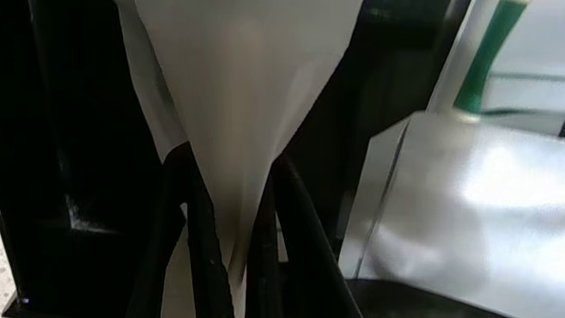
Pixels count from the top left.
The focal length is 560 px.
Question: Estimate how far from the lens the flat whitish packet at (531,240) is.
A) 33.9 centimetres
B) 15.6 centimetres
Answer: B)

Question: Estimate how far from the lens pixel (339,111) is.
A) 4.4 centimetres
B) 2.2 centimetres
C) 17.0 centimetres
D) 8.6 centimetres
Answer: C)

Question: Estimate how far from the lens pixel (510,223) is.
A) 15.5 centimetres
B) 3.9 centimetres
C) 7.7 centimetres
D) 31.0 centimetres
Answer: A)

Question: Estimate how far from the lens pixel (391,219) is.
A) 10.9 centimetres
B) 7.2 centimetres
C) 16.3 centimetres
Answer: C)

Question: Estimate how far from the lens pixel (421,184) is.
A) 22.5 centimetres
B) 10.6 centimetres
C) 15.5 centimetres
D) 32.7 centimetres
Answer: C)

